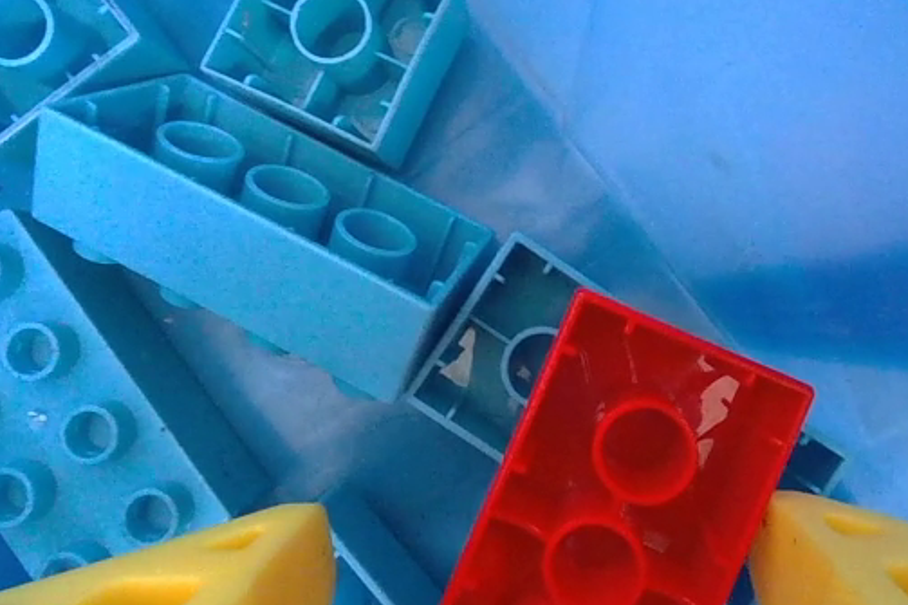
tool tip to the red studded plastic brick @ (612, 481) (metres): 0.017
